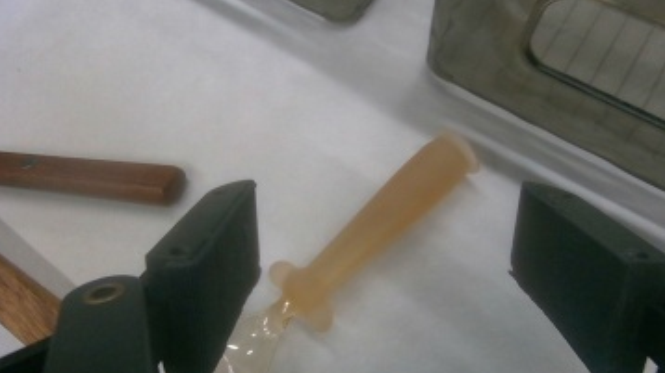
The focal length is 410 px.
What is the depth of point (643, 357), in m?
0.07
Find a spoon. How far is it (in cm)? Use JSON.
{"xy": [443, 162], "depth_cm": 14.8}
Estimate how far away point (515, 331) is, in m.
0.13
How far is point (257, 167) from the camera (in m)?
0.16
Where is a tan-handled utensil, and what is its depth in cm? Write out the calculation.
Position in the image: (130, 182)
Endpoints: (68, 191), (71, 157)
Apparent size = √((71 − 68)² + (191 − 157)²) = 34 px
Physical size ≈ 1.3 cm
Distance from the camera = focal length × physical size ÷ apparent size = 410 × 1.3 ÷ 34 = 15.7 cm
